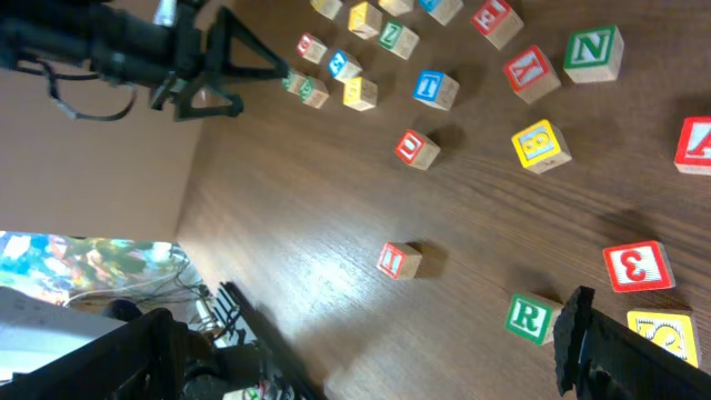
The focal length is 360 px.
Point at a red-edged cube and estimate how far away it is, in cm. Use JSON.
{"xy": [636, 261], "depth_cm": 23.6}
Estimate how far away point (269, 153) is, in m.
0.66
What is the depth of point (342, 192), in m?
0.50
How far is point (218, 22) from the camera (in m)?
0.30
